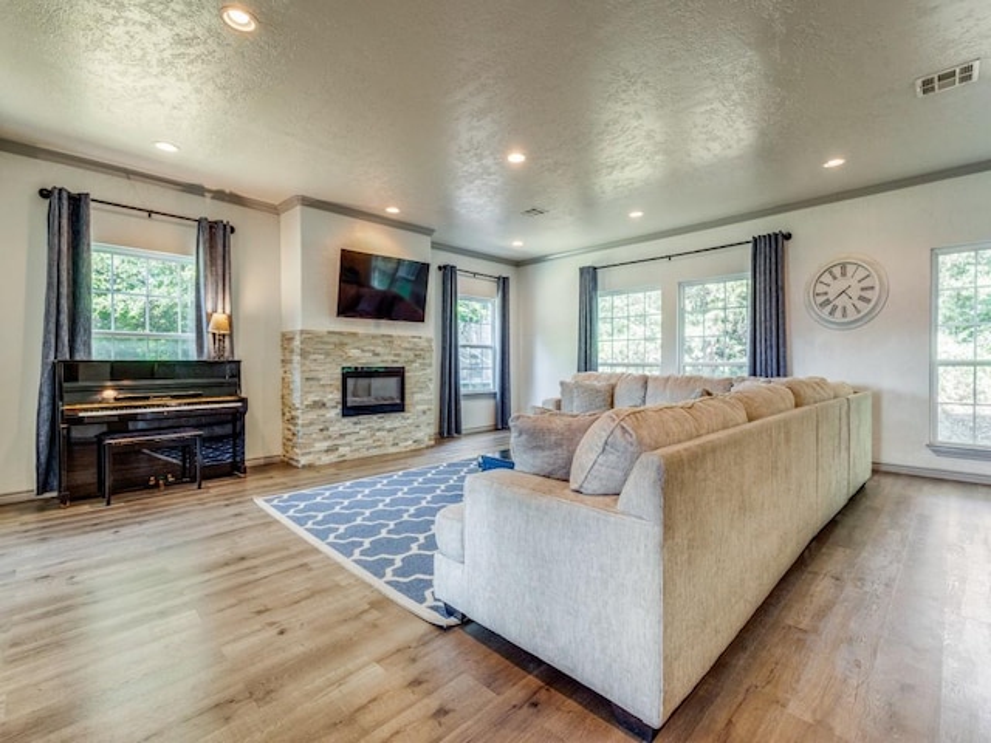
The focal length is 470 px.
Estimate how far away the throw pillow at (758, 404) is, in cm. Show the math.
Edge pixels: (730, 393), (794, 407)
True size: about 35.0 cm
Size in the image = sqrt((794 - 730)^2 + (407 - 393)^2) = 66 px
Distance from the camera = focal length * true size / size in the image = 470 * 35.0 / 66 = 249.2 cm
